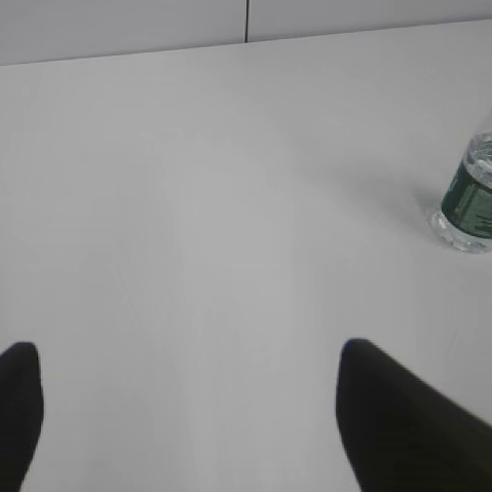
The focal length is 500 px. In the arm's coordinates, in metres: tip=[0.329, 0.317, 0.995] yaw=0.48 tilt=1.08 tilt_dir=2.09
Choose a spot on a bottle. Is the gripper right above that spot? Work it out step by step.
Bottle: at (468, 220)
Spot straight below the gripper: below the image
Offset right in the image ≈ 0.209 m
Offset up in the image ≈ 0.218 m
Image right, in the arm's axes = (cos(yaw), sin(yaw)) = (cos(0.48), sin(0.48)) = (0.887, 0.462)
Image up, in the arm's axes = (-sin(yaw), cos(yaw)) = (-0.462, 0.887)
Move = offset right × image right + offset up × image up = 0.209 × (0.887, 0.462) + 0.218 × (-0.462, 0.887) = (0.085, 0.290) m
New position = tip + move = (0.329, 0.317) + (0.085, 0.290) = (0.414, 0.607) m
Length of the move = √(0.085² + 0.290²) = 0.302 m
Lined up (within 0.02 m)? 0.302 ≥ 0.02, so no
